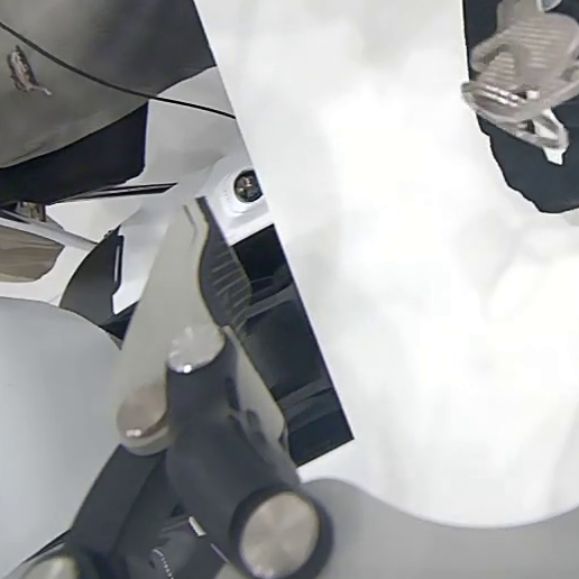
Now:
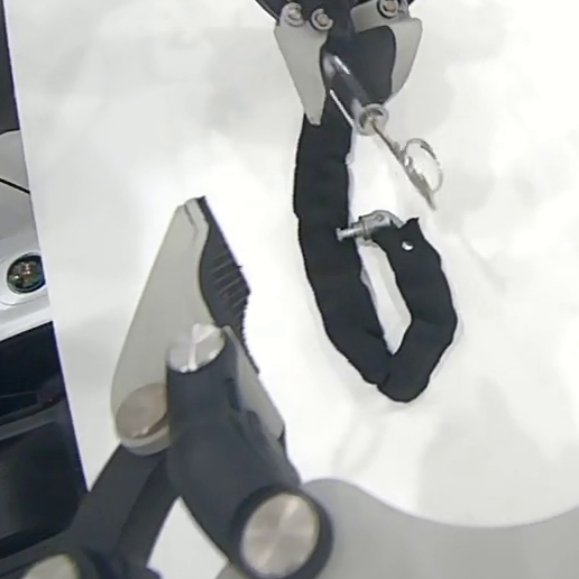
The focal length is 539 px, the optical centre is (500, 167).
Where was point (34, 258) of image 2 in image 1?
[251, 173]
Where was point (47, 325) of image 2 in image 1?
[270, 227]
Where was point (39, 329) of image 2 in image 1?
[264, 230]
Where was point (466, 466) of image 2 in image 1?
out of view
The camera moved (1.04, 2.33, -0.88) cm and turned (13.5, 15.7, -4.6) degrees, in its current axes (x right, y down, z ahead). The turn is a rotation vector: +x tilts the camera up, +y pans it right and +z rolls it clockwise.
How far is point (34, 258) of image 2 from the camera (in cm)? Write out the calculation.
Same point in image 1: (251, 173)
Lens distortion: too large to triangulate
Depth ~ 58.7 cm
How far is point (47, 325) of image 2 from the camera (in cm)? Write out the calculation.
Same point in image 1: (270, 227)
Lens distortion: too large to triangulate
Depth ~ 58.2 cm
